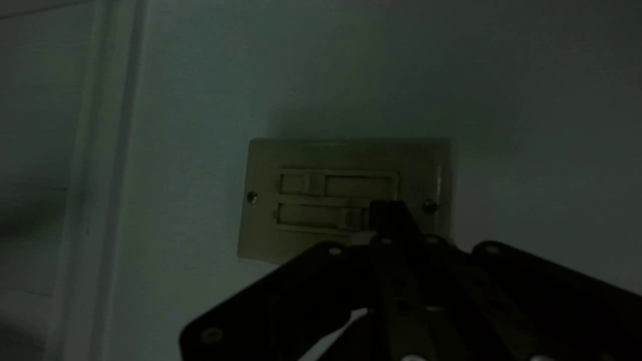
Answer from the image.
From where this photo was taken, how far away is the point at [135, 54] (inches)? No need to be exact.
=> 12
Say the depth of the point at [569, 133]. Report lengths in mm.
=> 201
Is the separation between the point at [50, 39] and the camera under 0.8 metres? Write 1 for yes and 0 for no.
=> 1
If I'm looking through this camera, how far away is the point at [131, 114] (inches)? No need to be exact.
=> 12
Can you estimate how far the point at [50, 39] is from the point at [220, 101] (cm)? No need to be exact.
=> 20
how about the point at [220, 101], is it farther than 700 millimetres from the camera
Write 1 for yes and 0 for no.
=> 0
